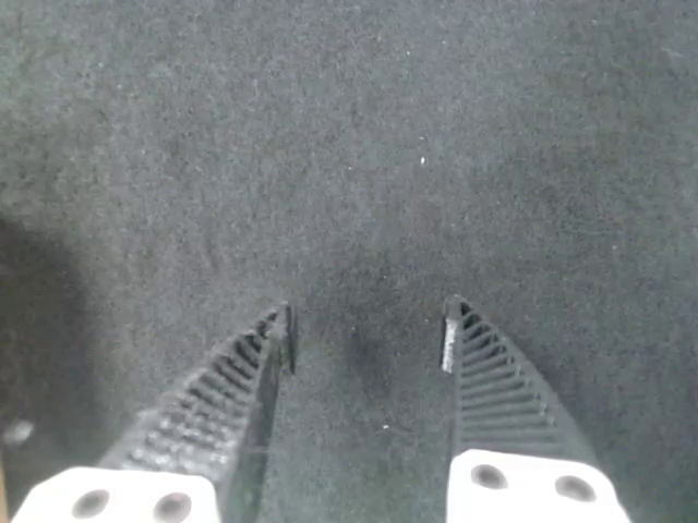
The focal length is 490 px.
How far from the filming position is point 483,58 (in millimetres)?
148

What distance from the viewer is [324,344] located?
0.144 metres

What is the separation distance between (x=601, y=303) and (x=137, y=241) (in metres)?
0.136

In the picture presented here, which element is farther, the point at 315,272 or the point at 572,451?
the point at 315,272

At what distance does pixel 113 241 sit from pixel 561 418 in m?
0.126

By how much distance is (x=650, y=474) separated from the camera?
0.458ft

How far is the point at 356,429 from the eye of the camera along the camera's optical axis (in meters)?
0.142

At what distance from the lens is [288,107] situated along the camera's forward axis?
0.148 m

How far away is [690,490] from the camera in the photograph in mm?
139

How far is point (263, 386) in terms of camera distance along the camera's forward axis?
97mm

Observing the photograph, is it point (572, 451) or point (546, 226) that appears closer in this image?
point (572, 451)

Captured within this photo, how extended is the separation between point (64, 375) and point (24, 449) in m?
0.021

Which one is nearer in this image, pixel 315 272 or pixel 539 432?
pixel 539 432

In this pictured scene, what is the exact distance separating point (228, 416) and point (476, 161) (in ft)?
0.330

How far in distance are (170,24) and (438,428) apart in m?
0.144

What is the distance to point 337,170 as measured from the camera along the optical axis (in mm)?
147

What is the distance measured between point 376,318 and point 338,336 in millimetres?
12

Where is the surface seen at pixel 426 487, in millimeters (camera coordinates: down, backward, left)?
(66, -141, -24)

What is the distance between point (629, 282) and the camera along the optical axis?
0.143m

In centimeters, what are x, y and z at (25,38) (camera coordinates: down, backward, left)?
(-6.6, -15.1, 9.7)

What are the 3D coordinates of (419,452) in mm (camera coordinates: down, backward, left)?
(56, -142, -22)
